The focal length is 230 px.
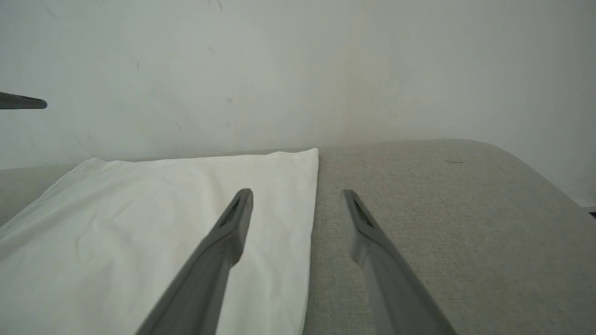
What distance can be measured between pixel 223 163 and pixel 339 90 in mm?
250

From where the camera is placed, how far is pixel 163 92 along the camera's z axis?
1.468 feet

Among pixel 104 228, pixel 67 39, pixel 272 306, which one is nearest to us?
pixel 272 306

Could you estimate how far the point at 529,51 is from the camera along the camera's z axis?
0.367 meters

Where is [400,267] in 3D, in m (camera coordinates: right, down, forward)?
(0.030, 0.029, 0.068)

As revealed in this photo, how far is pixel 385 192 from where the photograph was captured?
24.9 centimetres

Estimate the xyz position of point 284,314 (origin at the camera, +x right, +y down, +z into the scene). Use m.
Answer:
(-0.009, 0.097, 0.151)

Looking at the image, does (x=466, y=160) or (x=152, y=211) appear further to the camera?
(x=466, y=160)

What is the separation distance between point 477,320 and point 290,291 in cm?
12.3

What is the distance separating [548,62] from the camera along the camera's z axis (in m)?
0.375

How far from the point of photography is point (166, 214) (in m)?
0.237

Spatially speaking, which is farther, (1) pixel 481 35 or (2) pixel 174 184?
(1) pixel 481 35

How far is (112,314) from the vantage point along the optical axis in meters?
0.156

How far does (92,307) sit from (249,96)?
14.78 inches

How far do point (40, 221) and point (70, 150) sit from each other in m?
0.419

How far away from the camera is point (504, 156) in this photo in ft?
1.051

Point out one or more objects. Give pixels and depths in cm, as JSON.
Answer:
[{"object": "pale wall", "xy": [298, 69], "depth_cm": 41.0}, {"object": "white cloth", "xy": [163, 223], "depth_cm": 22.7}]

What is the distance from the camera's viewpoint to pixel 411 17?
35.2cm
